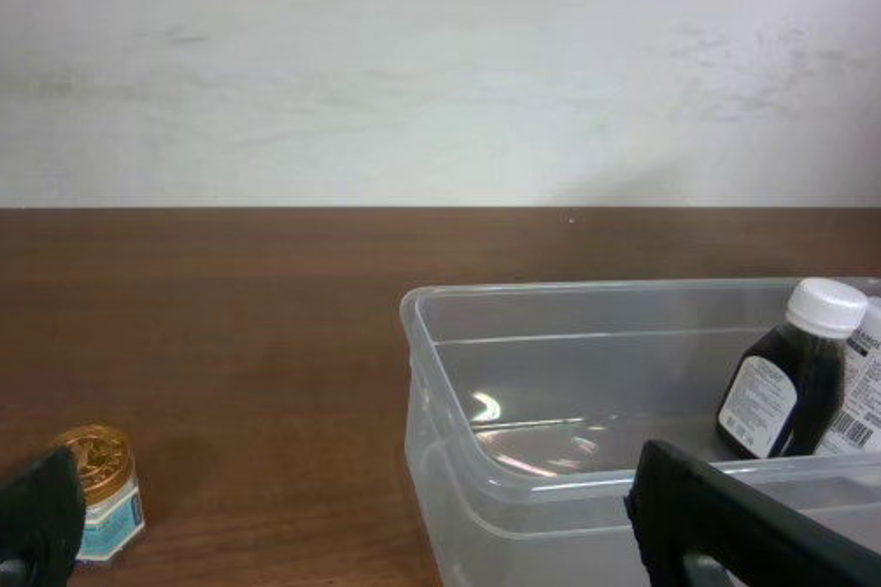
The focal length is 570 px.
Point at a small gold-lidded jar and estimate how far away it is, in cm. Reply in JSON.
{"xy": [98, 444], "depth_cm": 24.9}
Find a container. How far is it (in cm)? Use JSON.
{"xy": [568, 370], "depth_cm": 33.2}
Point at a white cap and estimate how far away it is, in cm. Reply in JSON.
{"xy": [825, 312], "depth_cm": 28.6}
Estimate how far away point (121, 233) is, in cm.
54.0
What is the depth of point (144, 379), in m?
0.369
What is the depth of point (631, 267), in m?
0.563
